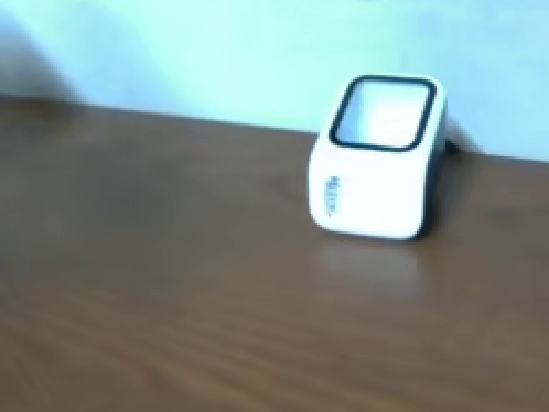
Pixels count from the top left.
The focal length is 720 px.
### Say the depth of pixel (217, 331). In cm, please. Return JSON.
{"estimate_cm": 46.8}

### Say the depth of pixel (113, 172). In cm, please. Return JSON.
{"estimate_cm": 69.2}

### Depth reading at pixel (525, 186)? In cm, please. Return JSON.
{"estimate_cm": 58.3}

### For this image, determine the depth of pixel (190, 56). In cm, please. Return JSON.
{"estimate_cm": 75.3}

### Give me the depth of pixel (250, 274). In cm, please. Return JSON.
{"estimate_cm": 52.1}

### how far is pixel (190, 56) from pixel (217, 331) in real life
In cm, please. Return JSON.
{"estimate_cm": 36.9}

